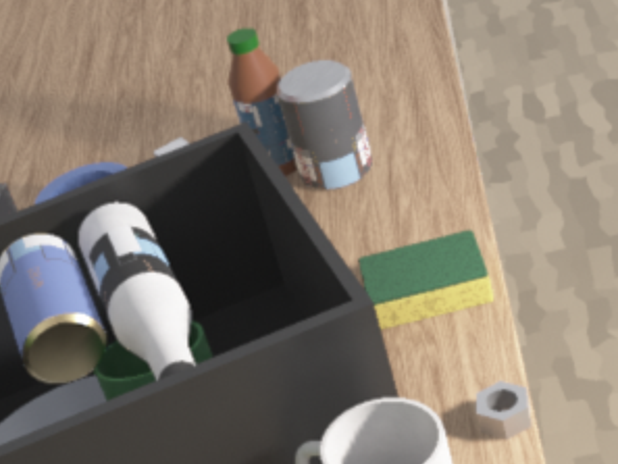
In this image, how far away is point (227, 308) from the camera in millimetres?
1315

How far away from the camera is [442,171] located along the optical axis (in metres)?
1.42

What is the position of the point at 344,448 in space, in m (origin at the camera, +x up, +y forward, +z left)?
(-0.150, 1.005, -0.024)

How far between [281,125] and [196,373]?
51.5 centimetres

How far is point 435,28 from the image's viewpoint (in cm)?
166.1

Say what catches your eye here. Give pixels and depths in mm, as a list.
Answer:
- bottle (138, 288): 1096 mm
- nut (506, 402): 1129 mm
- can (50, 308): 1093 mm

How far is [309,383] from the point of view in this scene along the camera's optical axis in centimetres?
101.5

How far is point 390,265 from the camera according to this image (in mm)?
1260

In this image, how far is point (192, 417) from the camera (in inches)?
39.18

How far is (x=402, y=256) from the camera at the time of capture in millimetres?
1266

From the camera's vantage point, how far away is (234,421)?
39.73 inches

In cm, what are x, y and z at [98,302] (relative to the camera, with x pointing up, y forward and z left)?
(-6.2, 126.9, 18.5)
